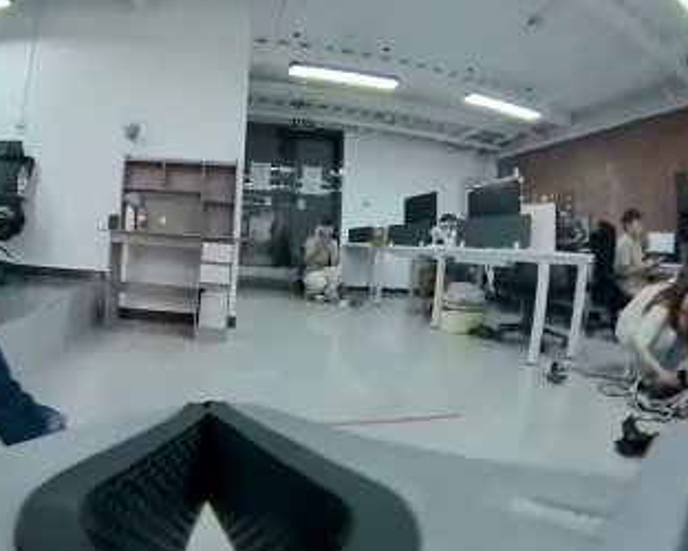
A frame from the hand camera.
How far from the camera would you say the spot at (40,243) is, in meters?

Estimated at 1.891 m.

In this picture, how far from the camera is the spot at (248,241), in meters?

Its depth is about 4.991 m.

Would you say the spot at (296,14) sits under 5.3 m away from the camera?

Yes.

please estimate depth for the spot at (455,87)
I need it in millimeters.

Close to 4060 mm.

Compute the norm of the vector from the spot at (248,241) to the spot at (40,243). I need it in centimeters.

324.4 cm or so.

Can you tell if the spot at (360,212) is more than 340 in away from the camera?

No.

